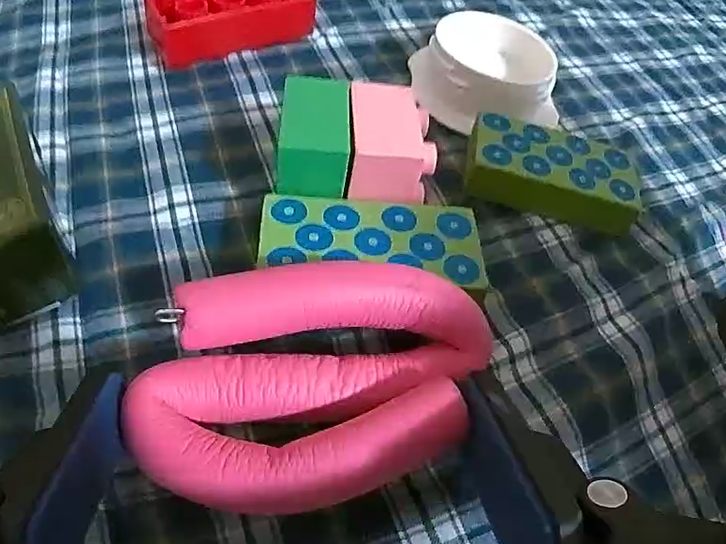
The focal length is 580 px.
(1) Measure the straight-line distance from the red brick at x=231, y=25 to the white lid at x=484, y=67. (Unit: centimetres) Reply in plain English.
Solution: They're about 9.7 cm apart.
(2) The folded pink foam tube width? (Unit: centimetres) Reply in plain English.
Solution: Around 6.7 cm across.
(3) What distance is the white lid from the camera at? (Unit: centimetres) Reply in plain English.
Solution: The white lid sits about 19.9 cm away.
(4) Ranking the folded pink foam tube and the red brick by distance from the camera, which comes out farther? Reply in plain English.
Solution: It would be the red brick.
